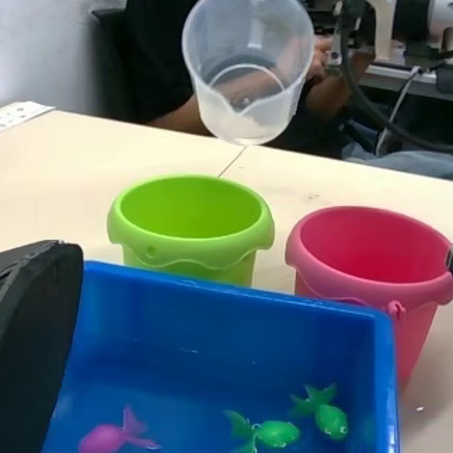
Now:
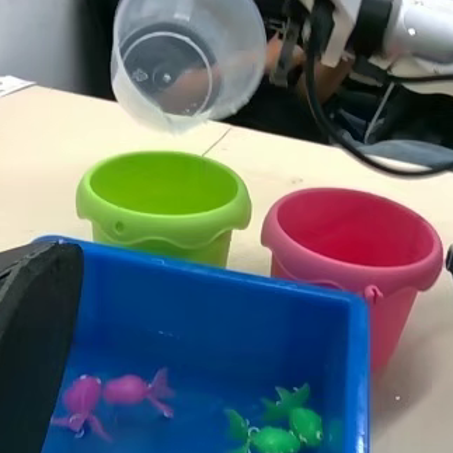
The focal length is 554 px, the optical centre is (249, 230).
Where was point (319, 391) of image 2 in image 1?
[347, 403]
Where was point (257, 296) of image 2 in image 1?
[284, 314]
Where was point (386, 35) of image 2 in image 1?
moved
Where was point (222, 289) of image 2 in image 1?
[249, 308]
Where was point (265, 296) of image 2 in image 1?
[292, 314]
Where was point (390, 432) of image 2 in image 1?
[415, 441]
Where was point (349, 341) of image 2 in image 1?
[376, 356]
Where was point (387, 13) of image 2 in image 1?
moved
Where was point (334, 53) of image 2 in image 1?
moved
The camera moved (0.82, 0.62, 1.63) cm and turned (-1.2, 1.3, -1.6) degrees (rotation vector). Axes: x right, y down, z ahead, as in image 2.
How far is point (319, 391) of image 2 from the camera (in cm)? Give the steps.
Match in image 1: (347, 403)
Lens distortion: small
Without the rotation = (347, 403) rotated by (1.2, -1.3, 1.6) degrees = (329, 392)
Parallax in x = 329 - 319 = 10 px
Pixels from centre = 329 - 249 = 80 px
Depth = (focal length · move right - pixels from centre · move ahead) / parallax = (554 · 0.82 - 80 · 1.63) / 10 = (454.28 - 130.4) / 10 = 323.88 / 10 = 32.4 cm
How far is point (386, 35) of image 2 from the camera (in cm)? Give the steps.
Match in image 1: it moved, so can't triangulate
Depth by eye ≈ 36.9 cm
